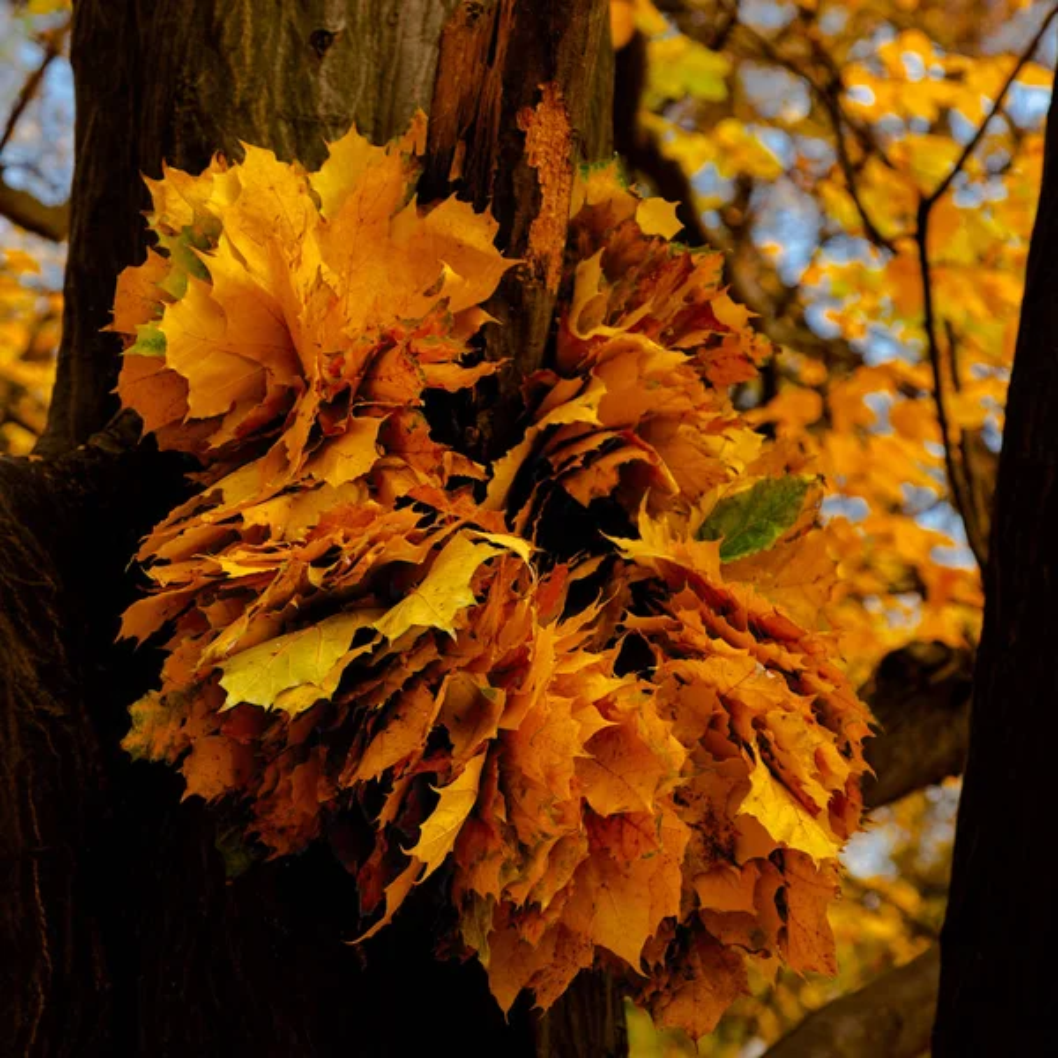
Measured point to point, the tree branch at <917, 720> and the green leaf at <755, 515> are 2.0 feet apart.
The depth of the yellow maple leaf at <290, 660> is 3.4 feet.
The distance from the camera to the tree branch at <917, 720> is 5.7 feet.
